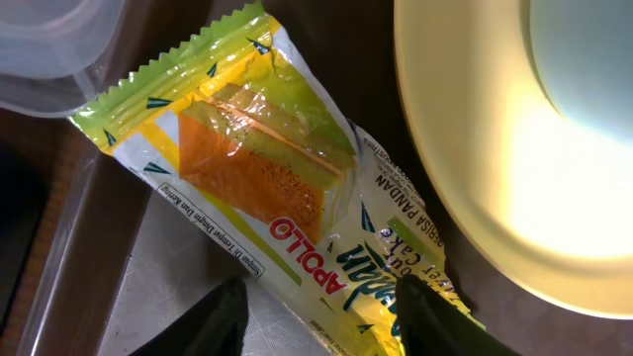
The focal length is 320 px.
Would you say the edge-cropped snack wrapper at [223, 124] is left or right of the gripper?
left

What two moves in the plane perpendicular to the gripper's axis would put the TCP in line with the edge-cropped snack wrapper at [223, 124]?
0.025 m to the left, then 0.047 m up.

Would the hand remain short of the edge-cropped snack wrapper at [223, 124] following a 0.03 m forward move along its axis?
No.

